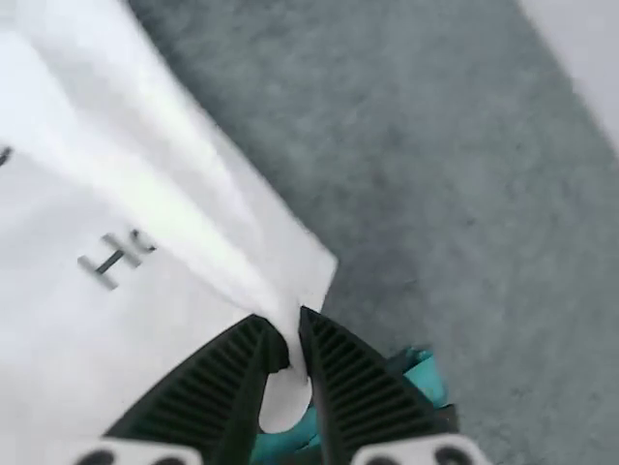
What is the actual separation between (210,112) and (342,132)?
0.241 ft

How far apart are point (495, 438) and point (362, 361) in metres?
0.28

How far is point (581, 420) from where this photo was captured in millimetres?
374

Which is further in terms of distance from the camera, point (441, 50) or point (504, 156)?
point (504, 156)

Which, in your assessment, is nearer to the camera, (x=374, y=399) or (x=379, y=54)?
(x=374, y=399)

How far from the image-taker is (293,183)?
0.750 ft

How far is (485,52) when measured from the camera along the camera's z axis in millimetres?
292

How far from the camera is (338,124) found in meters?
0.24

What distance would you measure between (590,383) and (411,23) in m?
0.33

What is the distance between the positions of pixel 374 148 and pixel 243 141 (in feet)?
0.26

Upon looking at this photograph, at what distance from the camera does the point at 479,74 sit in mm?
290

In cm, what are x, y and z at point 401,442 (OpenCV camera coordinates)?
(1.4, 3.6, 7.5)

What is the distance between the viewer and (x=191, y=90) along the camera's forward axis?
0.20 metres

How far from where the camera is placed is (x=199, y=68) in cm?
20.2

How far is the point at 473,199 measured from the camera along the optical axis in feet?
0.97

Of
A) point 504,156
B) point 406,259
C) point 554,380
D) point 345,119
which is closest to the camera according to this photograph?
point 345,119

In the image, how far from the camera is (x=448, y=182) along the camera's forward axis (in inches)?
11.11

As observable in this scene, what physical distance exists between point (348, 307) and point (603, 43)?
25.2 centimetres

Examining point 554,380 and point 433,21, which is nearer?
point 433,21

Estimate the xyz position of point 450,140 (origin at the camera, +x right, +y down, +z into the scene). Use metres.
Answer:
(0.084, -0.059, 0.280)

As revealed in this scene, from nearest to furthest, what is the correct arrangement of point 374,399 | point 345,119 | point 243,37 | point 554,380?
1. point 374,399
2. point 243,37
3. point 345,119
4. point 554,380

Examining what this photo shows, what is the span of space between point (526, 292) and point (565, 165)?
105 millimetres

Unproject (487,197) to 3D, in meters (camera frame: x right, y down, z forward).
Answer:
(0.116, -0.025, 0.301)
